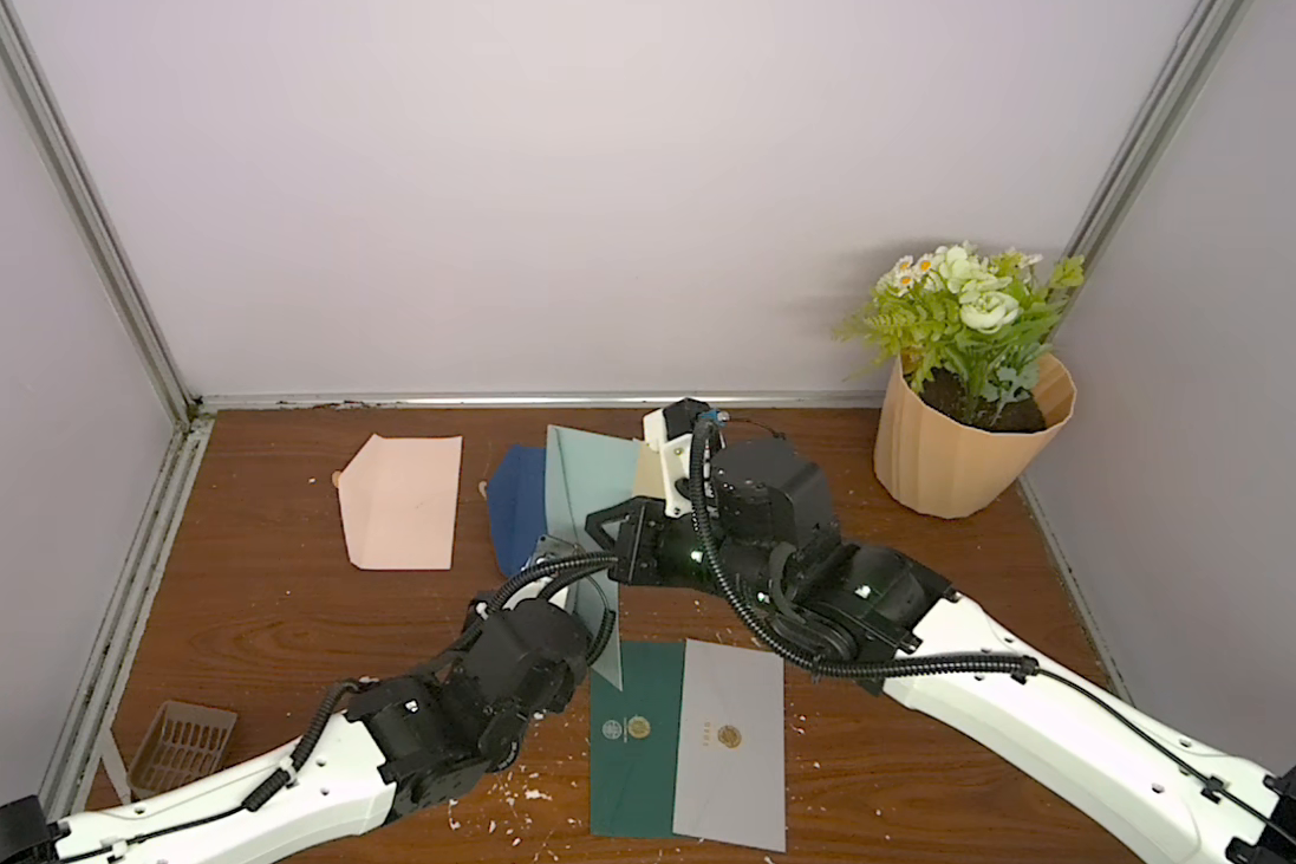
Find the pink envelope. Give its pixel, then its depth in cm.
(399, 495), 112.9 cm
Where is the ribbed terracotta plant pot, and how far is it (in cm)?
(937, 463), 100.9 cm
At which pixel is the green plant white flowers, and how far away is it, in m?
(970, 319), 0.899 m
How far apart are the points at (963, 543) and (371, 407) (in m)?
0.830
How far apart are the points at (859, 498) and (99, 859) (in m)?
0.959
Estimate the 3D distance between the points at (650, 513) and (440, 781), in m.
0.238
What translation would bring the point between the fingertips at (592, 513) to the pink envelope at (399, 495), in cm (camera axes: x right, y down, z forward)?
-23.0, -0.7, 39.5
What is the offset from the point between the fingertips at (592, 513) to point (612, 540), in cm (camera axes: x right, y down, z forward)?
1.4, 2.1, -3.5
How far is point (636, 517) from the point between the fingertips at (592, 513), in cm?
10.2
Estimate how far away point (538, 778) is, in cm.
89.0
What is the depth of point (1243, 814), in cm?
41.5
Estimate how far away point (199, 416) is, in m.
1.262
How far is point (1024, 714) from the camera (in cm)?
46.8
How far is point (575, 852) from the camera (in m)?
0.844
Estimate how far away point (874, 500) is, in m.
1.128
